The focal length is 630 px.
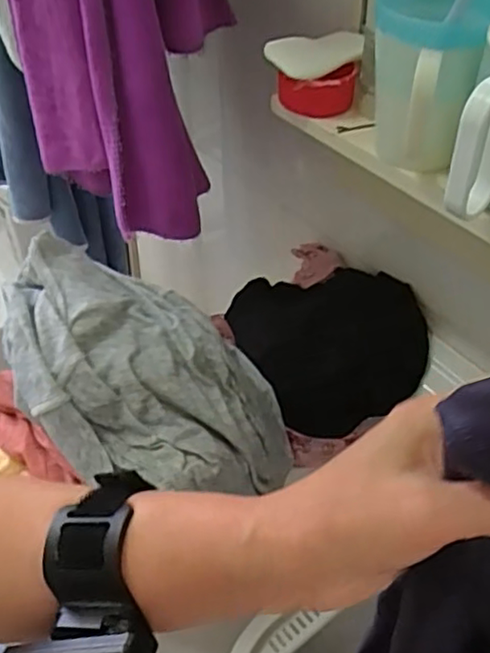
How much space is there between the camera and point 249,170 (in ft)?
2.981

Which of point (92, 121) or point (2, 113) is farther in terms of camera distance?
point (2, 113)

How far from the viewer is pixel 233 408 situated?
54.2cm

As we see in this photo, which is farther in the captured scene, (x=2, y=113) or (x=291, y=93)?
(x=2, y=113)

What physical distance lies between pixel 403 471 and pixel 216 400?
30.3cm

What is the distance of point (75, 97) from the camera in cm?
62.2

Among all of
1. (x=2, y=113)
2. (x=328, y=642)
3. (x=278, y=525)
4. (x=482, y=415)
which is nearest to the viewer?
(x=482, y=415)

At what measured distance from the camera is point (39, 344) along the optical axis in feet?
1.610

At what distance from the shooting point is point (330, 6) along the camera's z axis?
1.815ft

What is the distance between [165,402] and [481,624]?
0.315 metres

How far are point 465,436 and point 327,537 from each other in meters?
0.066

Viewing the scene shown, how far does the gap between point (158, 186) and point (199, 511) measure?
1.266ft

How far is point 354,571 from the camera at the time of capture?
0.230 m

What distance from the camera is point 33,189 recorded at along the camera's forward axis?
0.779 meters

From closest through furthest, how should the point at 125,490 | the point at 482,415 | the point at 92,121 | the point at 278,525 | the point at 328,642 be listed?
the point at 482,415 < the point at 278,525 < the point at 125,490 < the point at 328,642 < the point at 92,121

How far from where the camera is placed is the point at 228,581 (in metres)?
0.246

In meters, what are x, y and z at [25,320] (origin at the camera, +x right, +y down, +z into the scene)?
(-0.168, -0.004, 0.499)

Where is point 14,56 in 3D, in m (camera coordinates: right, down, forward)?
(-0.226, -0.263, 0.661)

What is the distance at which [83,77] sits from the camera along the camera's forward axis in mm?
600

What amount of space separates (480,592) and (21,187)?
27.44 inches

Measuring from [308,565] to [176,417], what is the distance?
0.911 feet

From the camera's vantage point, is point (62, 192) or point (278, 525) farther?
point (62, 192)

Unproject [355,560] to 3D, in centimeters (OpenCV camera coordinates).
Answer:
(4.0, 8.6, 22.5)
